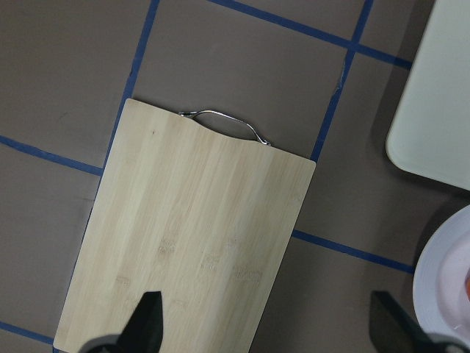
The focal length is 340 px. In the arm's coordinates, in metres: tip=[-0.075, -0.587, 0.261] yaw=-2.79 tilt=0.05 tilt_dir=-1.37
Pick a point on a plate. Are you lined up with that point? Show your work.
Plate: pixel (441, 301)
Going straight down, the gripper lands at: (247, 211)
Error right in the image ≈ 0.238 m
Error up in the image ≈ -0.118 m
Image right, in the arm's axes = (cos(yaw), sin(yaw)) = (cos(-2.79), sin(-2.79)) = (-0.939, -0.344)
Image up, in the arm's axes = (-sin(yaw), cos(yaw)) = (0.344, -0.939)
Move = error right × image right + error up × image up = 0.238 × (-0.939, -0.344) + (-0.118) × (0.344, -0.939) = (-0.264, 0.029) m
New position = tip + move = (-0.075, -0.587) + (-0.264, 0.029) = (-0.339, -0.558) m
Length of the move = √((-0.264)² + 0.029²) = 0.266 m
Lined up (within 0.02 m)? 0.266 ≥ 0.02, so no
